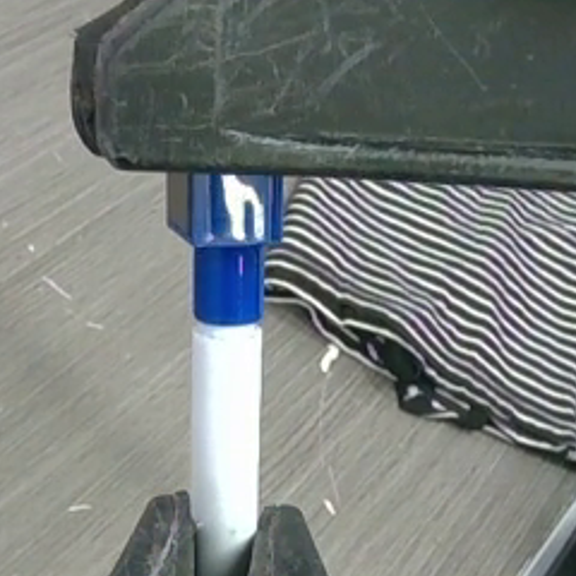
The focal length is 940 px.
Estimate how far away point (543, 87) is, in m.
0.105
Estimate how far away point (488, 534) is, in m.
0.492
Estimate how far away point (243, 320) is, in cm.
11.6
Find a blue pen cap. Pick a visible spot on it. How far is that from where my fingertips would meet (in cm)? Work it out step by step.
Where the fingertips would meet: pixel (212, 517), depth ≈ 14.9 cm
Blue pen cap: pixel (212, 207), depth ≈ 10.9 cm
Ahead = object depth - fingertip depth = 10.9 - 14.9 = -4.0 cm
Right of the fingertips ≈ 0.1 cm
Down from the fingertips ≈ -4.0 cm
Distance = √(ahead² + right² + down²) = √((-4.0)² + 0.1² + (-4.0)²) = 5.7 cm
